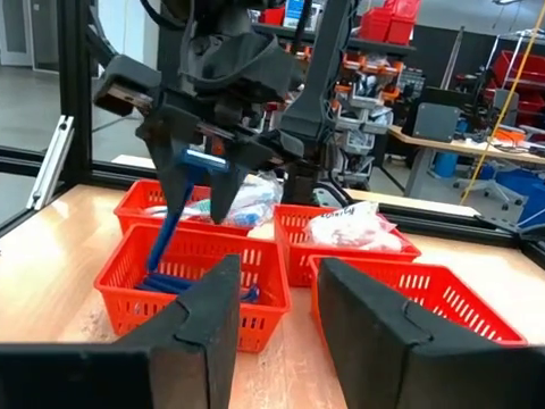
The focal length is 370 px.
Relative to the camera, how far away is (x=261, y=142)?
33.2 centimetres

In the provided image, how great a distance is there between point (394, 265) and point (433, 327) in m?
0.332

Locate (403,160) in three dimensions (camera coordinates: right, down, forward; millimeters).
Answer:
(1423, -478, 4140)

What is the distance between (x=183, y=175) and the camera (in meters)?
0.275

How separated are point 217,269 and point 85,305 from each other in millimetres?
287

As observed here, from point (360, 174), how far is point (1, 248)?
2.029 meters

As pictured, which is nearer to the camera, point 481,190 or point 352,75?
point 352,75

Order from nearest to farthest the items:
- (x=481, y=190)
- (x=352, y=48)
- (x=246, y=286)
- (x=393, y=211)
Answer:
(x=246, y=286) → (x=393, y=211) → (x=352, y=48) → (x=481, y=190)

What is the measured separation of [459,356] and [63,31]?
23.24 inches

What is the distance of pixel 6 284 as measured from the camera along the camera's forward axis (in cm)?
32.4

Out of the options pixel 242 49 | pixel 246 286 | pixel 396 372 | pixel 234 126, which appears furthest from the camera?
pixel 246 286

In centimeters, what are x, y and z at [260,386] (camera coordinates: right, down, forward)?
(-1.0, 13.9, 27.9)

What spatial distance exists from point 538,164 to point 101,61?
2.392 m

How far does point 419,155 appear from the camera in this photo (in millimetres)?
2396

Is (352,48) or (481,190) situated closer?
(352,48)

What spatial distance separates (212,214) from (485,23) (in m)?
5.300

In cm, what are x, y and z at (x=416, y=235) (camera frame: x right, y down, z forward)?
(22.7, 5.0, 60.3)

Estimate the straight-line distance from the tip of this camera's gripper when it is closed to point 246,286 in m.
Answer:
0.286

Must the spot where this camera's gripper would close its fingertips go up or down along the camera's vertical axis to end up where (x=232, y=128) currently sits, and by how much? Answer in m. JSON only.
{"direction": "up", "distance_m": 0.083}

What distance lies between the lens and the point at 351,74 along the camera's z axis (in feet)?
6.765

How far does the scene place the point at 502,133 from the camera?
2.466 meters

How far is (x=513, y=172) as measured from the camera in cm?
372.8

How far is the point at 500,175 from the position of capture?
3.799 metres

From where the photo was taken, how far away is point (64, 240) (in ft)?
1.346

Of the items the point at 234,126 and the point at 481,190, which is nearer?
the point at 234,126

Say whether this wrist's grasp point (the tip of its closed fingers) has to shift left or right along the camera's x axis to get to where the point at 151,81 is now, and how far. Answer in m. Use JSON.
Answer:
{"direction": "left", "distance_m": 0.086}

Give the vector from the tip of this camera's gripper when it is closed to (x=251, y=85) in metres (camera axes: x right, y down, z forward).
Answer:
(-0.017, -0.107, 0.164)
